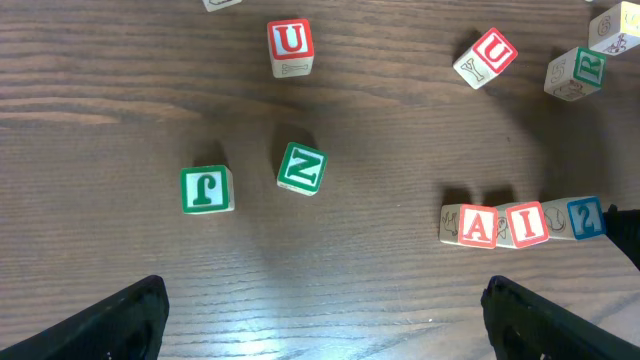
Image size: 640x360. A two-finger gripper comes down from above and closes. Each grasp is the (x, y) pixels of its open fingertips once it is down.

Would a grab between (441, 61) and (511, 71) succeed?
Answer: Yes

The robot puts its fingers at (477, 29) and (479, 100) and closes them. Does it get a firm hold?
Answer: Yes

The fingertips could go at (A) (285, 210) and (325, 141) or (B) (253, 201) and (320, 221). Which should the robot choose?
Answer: A

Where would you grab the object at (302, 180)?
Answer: [[267, 161], [332, 183]]

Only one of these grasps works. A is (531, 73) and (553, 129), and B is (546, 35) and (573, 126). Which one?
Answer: B

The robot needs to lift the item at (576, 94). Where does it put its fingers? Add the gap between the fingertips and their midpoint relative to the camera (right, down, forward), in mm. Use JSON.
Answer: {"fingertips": [[551, 52], [574, 107]], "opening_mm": 53, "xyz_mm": [215, -90, 287]}

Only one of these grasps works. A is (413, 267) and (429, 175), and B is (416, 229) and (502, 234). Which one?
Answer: B

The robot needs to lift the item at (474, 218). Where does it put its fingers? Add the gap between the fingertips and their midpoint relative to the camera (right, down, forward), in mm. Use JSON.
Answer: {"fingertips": [[457, 272], [463, 180]], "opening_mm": 73, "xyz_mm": [110, 36, 258]}

